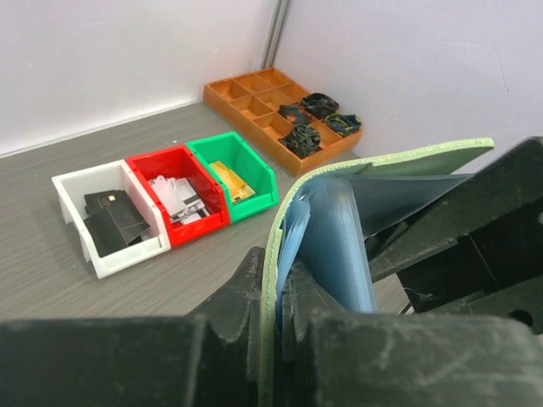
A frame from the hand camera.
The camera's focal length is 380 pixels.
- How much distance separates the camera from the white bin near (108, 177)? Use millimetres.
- 660mm.
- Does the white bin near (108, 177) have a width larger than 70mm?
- Yes.
